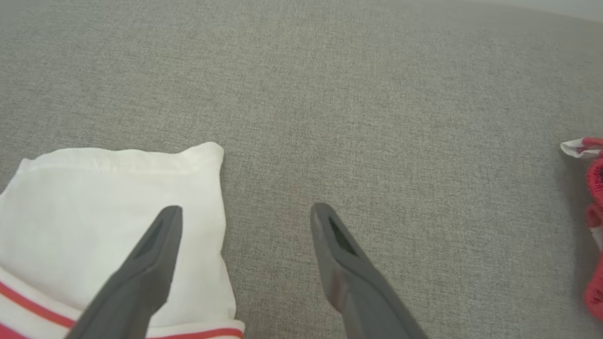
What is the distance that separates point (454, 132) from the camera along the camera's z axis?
0.23m

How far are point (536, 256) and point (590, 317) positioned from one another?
4.0cm

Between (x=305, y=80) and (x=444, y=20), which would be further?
(x=444, y=20)

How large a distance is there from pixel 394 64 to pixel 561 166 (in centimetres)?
12.7

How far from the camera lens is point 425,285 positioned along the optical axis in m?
0.17

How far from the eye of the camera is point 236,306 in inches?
6.14

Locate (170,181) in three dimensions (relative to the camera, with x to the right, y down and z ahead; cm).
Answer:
(-7.3, 0.6, 17.3)

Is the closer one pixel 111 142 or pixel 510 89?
pixel 111 142

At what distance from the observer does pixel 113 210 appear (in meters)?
0.15

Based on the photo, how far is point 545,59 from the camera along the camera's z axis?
278 mm

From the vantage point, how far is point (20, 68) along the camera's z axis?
0.22m

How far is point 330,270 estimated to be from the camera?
0.09 metres

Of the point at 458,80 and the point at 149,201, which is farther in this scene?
the point at 458,80

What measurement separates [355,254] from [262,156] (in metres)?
0.12

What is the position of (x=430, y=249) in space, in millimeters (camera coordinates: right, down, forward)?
(71, 44, 183)

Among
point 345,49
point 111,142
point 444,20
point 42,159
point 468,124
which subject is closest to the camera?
point 42,159

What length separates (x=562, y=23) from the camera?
1.029 feet

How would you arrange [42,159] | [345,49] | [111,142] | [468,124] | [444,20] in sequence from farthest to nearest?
[444,20]
[345,49]
[468,124]
[111,142]
[42,159]

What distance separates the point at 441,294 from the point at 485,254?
3.6cm

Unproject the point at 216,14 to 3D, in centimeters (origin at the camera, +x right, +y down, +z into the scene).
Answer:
(-7.0, -12.7, 27.1)

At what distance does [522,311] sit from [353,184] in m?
0.11

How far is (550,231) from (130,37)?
0.31m

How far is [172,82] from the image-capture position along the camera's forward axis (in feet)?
0.74
